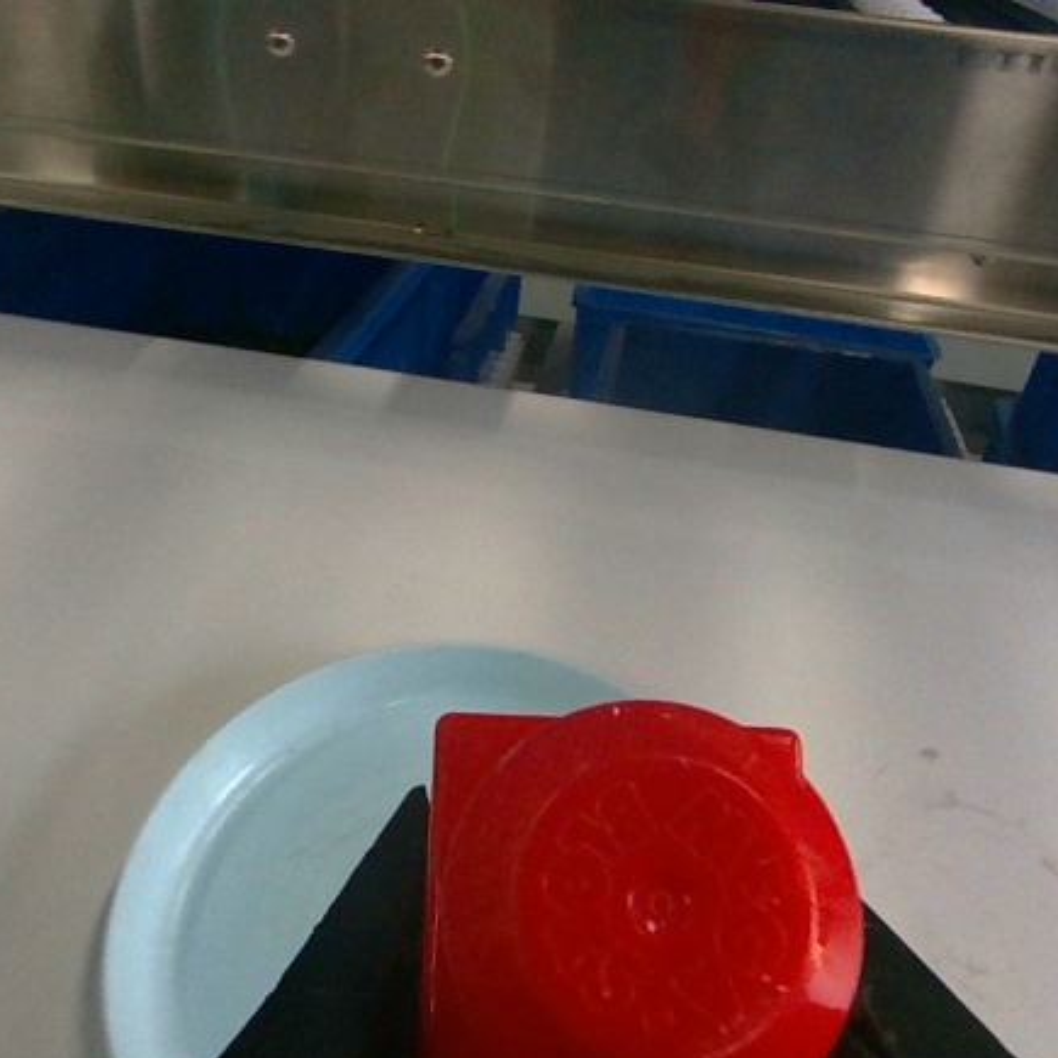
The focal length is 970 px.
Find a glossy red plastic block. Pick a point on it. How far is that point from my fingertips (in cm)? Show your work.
Where the fingertips would meet: at (588, 822), depth: about 10.1 cm
Glossy red plastic block: at (643, 910), depth: about 6.5 cm
Forward = object depth - fingertip depth = 6.5 - 10.1 = -3.6 cm
Right of the fingertips: about 0.0 cm
Down from the fingertips: about -0.2 cm
Total distance = sqrt(forward^2 + right^2 + down^2) = sqrt((-3.6)^2 + 0.0^2 + (-0.2)^2) = 3.6 cm
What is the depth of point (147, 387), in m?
0.45
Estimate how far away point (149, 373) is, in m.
0.46
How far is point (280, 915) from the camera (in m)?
0.28
